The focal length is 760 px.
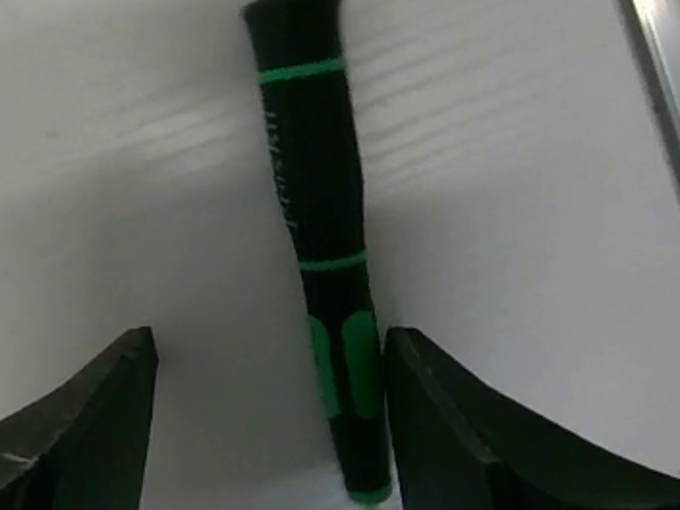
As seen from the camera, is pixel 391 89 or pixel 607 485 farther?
pixel 391 89

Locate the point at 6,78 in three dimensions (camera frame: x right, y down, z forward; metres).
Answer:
(-0.063, -0.034, 0.138)

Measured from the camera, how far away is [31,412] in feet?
0.324

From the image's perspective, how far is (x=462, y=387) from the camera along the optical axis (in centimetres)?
11.1

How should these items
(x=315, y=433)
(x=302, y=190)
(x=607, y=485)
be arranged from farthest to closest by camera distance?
(x=315, y=433) > (x=302, y=190) > (x=607, y=485)

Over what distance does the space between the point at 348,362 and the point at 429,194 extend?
3.6 cm

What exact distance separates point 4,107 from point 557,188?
0.108 m

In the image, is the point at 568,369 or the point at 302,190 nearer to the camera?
the point at 302,190

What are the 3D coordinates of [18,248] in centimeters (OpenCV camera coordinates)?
(-6.3, -0.1, 14.4)

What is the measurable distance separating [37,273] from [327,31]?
0.072 metres

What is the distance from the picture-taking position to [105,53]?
0.456ft

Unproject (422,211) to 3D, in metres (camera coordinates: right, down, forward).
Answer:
(0.016, -0.009, 0.150)

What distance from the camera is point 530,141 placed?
0.150 m

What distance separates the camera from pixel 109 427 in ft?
0.338

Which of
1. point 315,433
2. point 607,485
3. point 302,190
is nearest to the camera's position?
point 607,485

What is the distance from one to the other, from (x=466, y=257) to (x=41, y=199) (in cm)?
8.4

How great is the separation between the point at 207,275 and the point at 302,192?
28 millimetres

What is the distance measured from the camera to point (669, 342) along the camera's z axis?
0.525 ft

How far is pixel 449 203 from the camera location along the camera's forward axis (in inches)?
5.93

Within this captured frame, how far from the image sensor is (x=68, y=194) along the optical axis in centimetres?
14.3

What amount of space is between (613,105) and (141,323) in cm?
10.2

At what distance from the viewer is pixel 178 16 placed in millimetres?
139

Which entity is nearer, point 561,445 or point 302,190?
point 561,445
